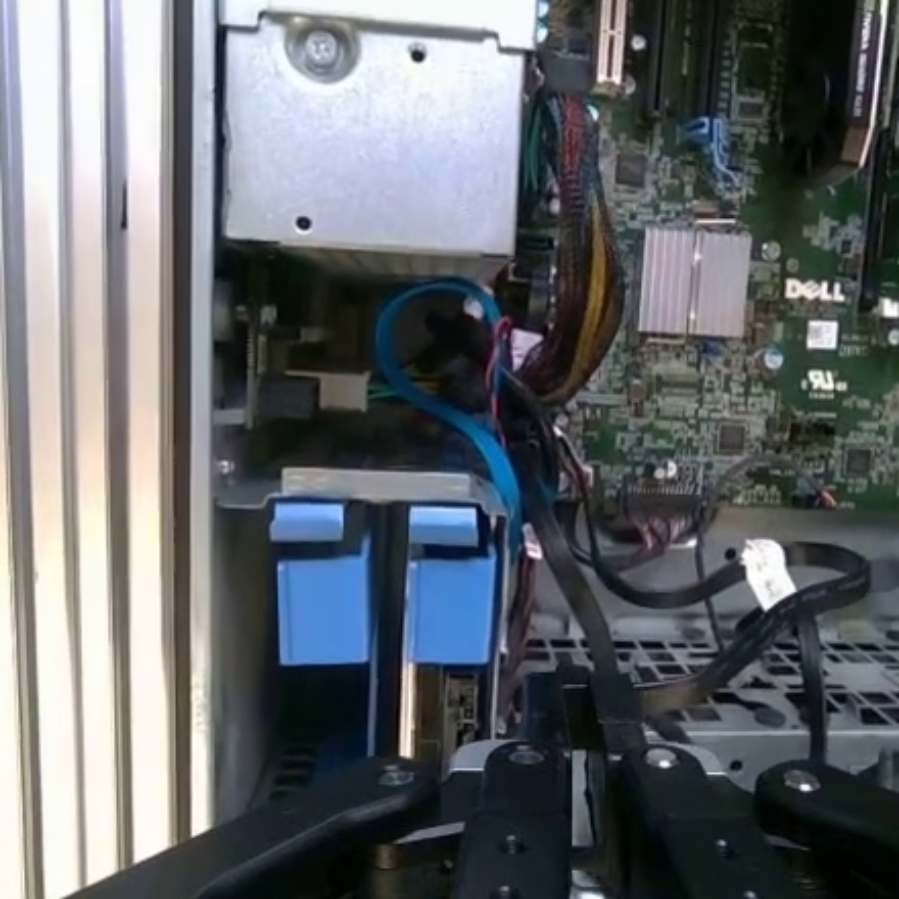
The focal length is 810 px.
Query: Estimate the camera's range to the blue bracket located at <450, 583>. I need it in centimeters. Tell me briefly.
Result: The depth of the blue bracket located at <450, 583> is 19.5 centimetres.
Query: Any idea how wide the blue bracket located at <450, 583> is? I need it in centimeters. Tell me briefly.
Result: The blue bracket located at <450, 583> is approximately 2.1 centimetres in width.
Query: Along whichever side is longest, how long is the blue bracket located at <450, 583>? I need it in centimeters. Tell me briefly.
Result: Physically, the blue bracket located at <450, 583> is about 3.9 centimetres in length.
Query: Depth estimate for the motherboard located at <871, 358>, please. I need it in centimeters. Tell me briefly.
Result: The estimated depth of the motherboard located at <871, 358> from the camera is 33.9 centimetres.
